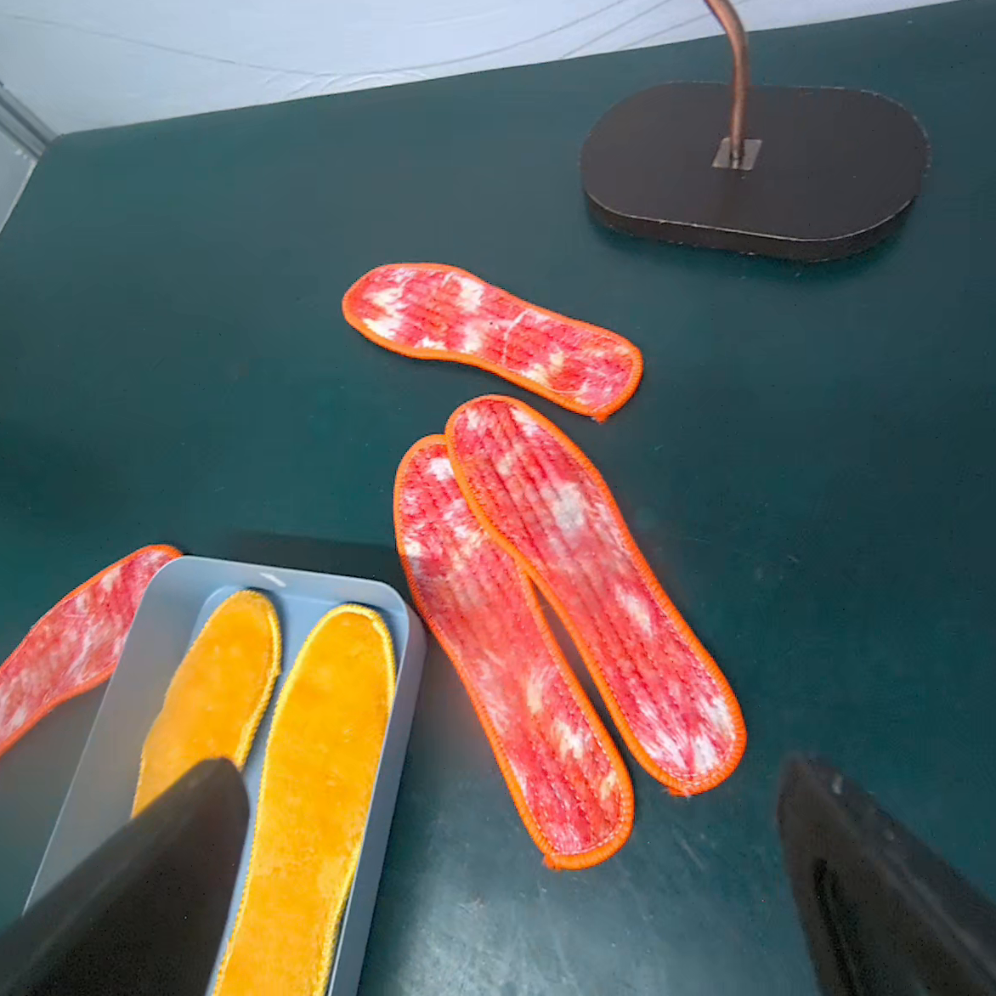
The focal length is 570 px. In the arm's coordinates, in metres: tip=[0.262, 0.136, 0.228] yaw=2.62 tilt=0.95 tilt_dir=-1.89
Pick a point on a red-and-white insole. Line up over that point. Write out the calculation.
Red-and-white insole: at (540, 495)
Spot straight below the gripper: (618, 786)
Offset right in the picture ~ -0.033 m
Offset up in the picture ~ 0.147 m
Picture right, in the arm's axes = (cos(yaw), sin(yaw)) = (cos(2.62), sin(2.62)) = (-0.867, 0.498)
Picture up, in the arm's axes = (-sin(yaw), cos(yaw)) = (-0.498, -0.867)
Move = offset right * picture right + offset up * picture up = -0.033 * (-0.867, 0.498) + 0.147 * (-0.498, -0.867) = (-0.045, -0.144) m
Goal = tip + move = (0.262, 0.136) + (-0.045, -0.144) = (0.217, -0.008) m
Length of the move = sqrt((-0.045)**2 + (-0.144)**2) = 0.151 m
Lined up to begin with (within 0.02 m)? 0.151 >= 0.02, so no
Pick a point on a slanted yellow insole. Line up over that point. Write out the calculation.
Slanted yellow insole: at (217, 700)
Spot straight below the gripper: (618, 786)
Offset right in the picture ~ -0.236 m
Offset up in the picture ~ 0.041 m
Picture right, in the arm's axes = (cos(yaw), sin(yaw)) = (cos(2.62), sin(2.62)) = (-0.867, 0.498)
Picture up, in the arm's axes = (-sin(yaw), cos(yaw)) = (-0.498, -0.867)
Move = offset right * picture right + offset up * picture up = -0.236 * (-0.867, 0.498) + 0.041 * (-0.498, -0.867) = (0.184, -0.153) m
Goal = tip + move = (0.262, 0.136) + (0.184, -0.153) = (0.446, -0.017) m
Length of the move = sqrt(0.184**2 + (-0.153)**2) = 0.239 m
Lined up to begin with (within 0.02 m)? 0.239 >= 0.02, so no
